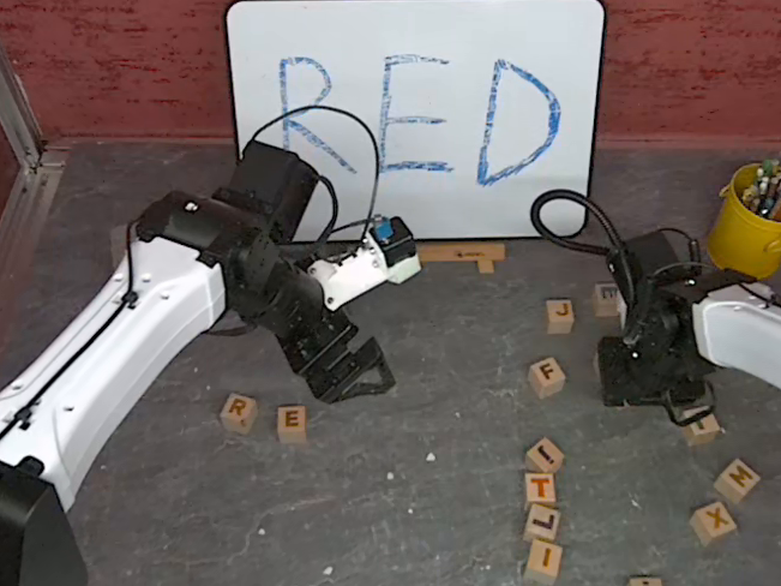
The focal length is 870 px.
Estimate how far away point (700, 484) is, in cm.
92.4
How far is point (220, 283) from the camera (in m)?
0.578
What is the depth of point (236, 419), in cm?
93.6
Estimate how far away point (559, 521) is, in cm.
87.0
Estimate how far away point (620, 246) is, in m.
0.822
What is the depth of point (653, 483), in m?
0.925
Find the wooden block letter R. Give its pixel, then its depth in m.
(238, 413), 0.941 m
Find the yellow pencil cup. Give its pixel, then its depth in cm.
(763, 210), 99.6 cm
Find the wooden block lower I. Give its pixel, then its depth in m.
(546, 556), 0.844 m
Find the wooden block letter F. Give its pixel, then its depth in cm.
(548, 378), 96.7 cm
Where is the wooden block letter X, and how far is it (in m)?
(709, 524), 0.870 m
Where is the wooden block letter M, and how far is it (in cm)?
(738, 478), 89.8 cm
